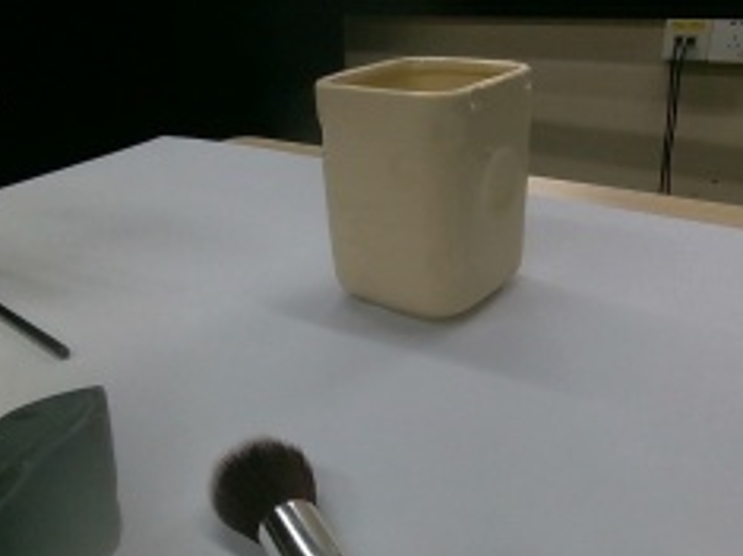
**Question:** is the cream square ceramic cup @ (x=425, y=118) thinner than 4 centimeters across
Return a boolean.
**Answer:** false

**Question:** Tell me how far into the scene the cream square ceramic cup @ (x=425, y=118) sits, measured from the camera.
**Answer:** 0.281 meters

